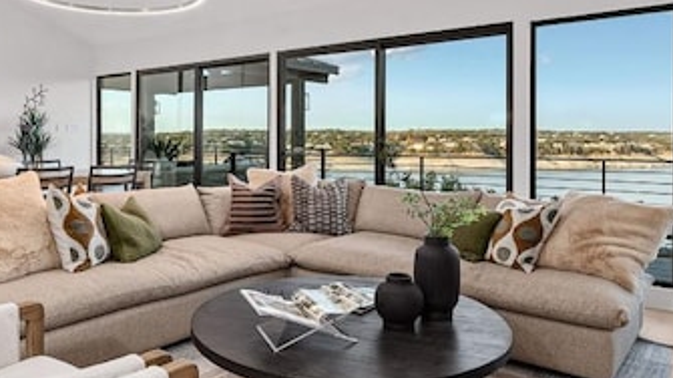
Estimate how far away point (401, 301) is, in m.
2.46
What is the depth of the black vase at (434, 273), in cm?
257.6
